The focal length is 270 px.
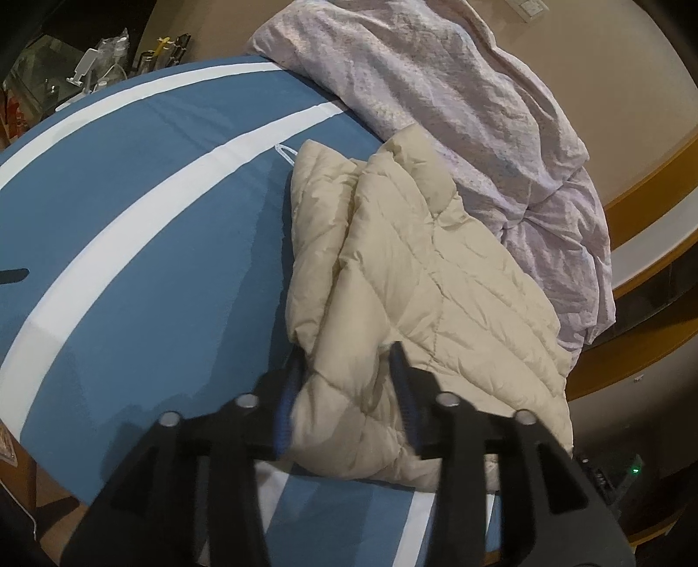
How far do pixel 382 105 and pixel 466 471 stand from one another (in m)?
0.458

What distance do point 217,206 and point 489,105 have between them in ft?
1.506

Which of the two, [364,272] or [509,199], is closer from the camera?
[364,272]

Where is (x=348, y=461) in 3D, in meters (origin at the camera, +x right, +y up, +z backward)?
(0.001, -0.078, -0.100)

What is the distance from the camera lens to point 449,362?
0.155 meters

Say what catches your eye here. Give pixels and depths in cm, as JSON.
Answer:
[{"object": "crumpled lilac duvet", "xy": [458, 87], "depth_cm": 34.0}]

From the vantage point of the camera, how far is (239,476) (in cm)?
4.7

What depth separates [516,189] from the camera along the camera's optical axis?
1.427 feet

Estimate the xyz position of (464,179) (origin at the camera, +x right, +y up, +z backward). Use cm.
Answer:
(20.9, 18.7, -42.0)

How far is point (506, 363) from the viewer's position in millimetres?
174

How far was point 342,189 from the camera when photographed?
0.506 feet

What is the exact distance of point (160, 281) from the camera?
0.119 meters

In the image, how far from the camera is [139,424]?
8.3 centimetres

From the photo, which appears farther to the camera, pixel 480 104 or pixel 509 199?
pixel 509 199

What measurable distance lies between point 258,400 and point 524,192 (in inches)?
22.50

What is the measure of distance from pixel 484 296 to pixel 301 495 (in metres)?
0.193

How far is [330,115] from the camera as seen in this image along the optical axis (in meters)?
0.335

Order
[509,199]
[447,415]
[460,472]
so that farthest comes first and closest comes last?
[509,199], [447,415], [460,472]
